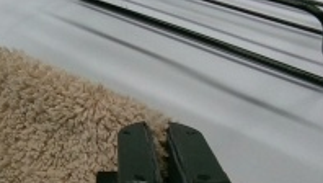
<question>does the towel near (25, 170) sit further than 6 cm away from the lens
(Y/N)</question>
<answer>Y</answer>
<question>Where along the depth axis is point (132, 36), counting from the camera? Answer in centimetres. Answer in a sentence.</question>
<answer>Point (132, 36) is at a depth of 24.5 cm.</answer>
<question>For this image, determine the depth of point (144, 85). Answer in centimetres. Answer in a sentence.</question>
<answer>The depth of point (144, 85) is 21.3 cm.</answer>
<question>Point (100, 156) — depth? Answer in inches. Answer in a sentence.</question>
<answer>Point (100, 156) sits 4.4 in from the camera.</answer>
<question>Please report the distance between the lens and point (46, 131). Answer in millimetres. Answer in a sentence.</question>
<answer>The z-distance from the camera to point (46, 131) is 125 mm.</answer>
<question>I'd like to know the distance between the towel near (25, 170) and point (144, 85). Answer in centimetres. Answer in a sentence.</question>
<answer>The Euclidean distance from the towel near (25, 170) to point (144, 85) measures 10.0 cm.</answer>
